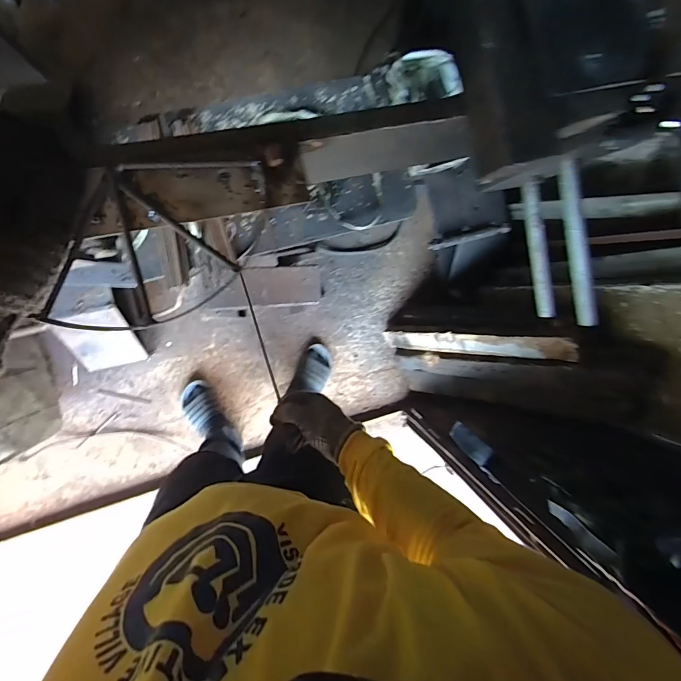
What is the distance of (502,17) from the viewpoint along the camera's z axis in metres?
0.276

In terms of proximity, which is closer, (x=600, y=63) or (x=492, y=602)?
(x=492, y=602)

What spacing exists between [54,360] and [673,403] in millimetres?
1499

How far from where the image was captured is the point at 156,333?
1223mm

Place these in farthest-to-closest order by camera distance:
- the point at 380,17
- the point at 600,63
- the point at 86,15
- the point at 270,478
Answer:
1. the point at 380,17
2. the point at 86,15
3. the point at 270,478
4. the point at 600,63

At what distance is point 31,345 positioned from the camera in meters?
1.120

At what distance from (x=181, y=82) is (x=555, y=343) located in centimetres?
119.8

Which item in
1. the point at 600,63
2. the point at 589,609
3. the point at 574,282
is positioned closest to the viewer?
the point at 589,609

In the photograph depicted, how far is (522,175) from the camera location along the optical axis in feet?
2.321

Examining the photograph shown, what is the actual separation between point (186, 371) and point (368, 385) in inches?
22.69

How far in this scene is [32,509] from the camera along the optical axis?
1238 mm

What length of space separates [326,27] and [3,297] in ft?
4.477

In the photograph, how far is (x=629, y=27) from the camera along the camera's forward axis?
30.8cm

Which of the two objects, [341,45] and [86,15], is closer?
[86,15]

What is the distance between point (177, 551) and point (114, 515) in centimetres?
106.1

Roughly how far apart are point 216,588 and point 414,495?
0.836ft

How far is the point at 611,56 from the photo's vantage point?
0.297m

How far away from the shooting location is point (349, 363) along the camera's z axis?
4.398 ft

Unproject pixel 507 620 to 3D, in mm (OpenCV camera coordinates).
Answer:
(83, 137, 210)

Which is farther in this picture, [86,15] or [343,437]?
[86,15]

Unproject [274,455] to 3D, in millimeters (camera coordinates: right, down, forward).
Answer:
(-117, 201, 739)

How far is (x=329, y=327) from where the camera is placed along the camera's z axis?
1.321 m

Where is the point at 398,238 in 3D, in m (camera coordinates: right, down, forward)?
(0.190, -0.336, 1.299)
